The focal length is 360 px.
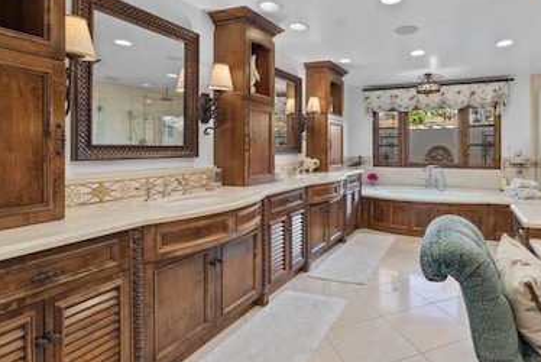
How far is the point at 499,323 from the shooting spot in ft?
3.84

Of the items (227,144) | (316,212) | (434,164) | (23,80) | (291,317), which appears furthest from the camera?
(434,164)

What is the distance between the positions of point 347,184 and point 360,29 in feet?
6.60

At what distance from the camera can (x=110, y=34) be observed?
96.4 inches

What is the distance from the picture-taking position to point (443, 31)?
295 cm

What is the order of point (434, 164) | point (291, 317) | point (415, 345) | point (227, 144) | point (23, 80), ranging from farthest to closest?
point (434, 164), point (227, 144), point (291, 317), point (415, 345), point (23, 80)

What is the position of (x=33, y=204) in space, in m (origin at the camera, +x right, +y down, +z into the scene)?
(-1.00, 0.09, 1.85)

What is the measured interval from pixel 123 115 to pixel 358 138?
4.11 meters

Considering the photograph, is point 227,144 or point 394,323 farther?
point 227,144

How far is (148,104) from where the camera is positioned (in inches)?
105

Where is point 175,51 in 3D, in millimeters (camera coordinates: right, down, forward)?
(-674, -996, 2840)

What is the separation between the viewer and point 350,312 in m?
2.70

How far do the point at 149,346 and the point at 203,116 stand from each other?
166 cm

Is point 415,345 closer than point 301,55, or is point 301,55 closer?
point 415,345

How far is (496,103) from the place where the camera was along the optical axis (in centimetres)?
455

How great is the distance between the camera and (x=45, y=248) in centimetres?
157

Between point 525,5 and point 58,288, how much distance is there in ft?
10.7

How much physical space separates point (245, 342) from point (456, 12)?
2.84 m

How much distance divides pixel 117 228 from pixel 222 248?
0.76 meters

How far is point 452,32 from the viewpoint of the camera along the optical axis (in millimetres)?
2970

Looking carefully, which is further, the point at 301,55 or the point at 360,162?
the point at 360,162

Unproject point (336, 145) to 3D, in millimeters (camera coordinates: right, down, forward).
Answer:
(1017, -541, 5180)

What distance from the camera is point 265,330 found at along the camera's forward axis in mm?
2523
